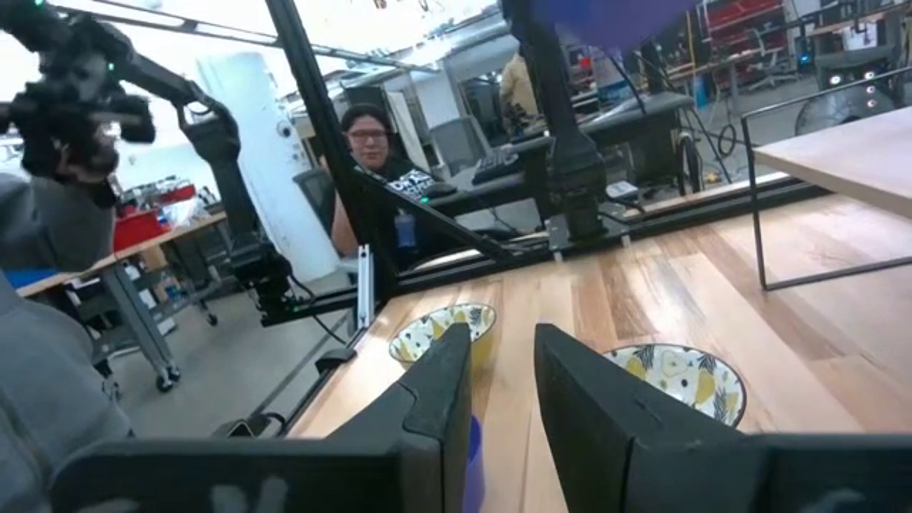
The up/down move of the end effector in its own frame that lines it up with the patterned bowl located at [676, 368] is 14 centimetres down.
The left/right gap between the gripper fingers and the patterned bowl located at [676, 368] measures 15 centimetres right.
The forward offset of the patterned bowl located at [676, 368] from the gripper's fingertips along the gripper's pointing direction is 19 centimetres.
